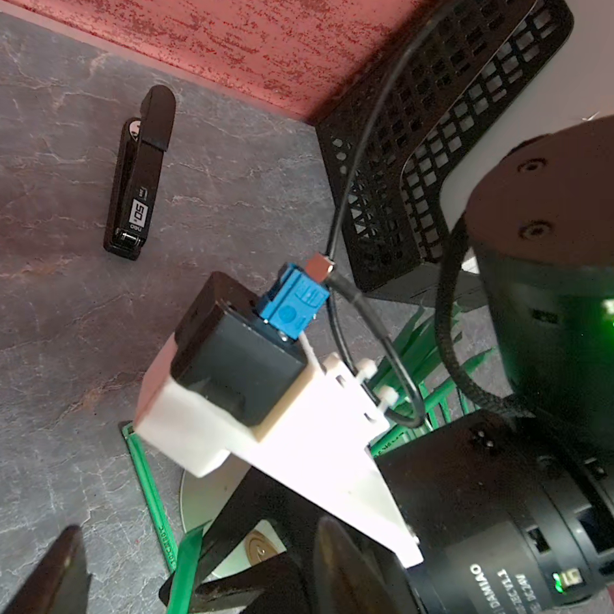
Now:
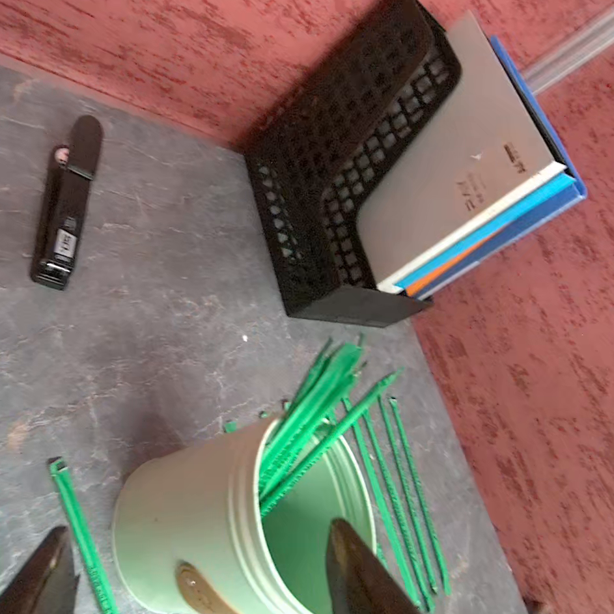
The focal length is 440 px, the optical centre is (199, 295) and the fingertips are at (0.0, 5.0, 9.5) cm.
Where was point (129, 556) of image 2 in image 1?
[195, 522]
